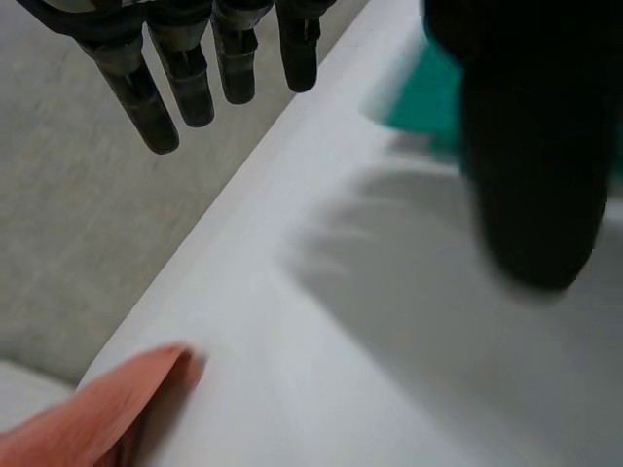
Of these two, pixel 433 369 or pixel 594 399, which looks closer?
pixel 594 399

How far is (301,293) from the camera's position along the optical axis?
21.2 cm

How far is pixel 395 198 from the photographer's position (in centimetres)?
19.7

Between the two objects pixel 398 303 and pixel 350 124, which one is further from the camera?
pixel 350 124

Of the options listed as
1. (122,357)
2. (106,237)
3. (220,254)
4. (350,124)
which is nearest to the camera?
(350,124)

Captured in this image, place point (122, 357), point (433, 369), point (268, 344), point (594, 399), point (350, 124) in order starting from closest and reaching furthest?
point (594, 399) → point (433, 369) → point (268, 344) → point (350, 124) → point (122, 357)

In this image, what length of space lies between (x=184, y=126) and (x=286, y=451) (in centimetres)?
50.3

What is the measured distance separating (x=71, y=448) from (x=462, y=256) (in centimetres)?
20.6

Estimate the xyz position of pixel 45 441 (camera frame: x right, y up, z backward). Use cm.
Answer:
(-13.2, -10.1, -18.7)

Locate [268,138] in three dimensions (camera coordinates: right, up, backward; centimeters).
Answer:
(-6.5, 14.3, -55.7)

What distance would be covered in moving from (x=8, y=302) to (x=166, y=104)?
1.161ft

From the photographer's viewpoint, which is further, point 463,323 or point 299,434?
point 299,434

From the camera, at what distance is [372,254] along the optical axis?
184 mm

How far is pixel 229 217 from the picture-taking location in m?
0.441

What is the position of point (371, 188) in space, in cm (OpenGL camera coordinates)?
(3.4, 2.8, -22.2)

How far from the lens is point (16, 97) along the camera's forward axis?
477 mm

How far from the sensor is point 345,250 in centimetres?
20.4

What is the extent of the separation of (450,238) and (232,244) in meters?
0.249

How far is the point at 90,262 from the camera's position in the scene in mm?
553

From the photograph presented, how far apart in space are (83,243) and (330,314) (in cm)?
49.6

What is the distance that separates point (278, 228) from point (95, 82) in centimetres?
38.8

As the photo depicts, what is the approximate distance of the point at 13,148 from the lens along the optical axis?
0.488 m

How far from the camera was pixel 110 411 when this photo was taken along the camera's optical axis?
0.662ft
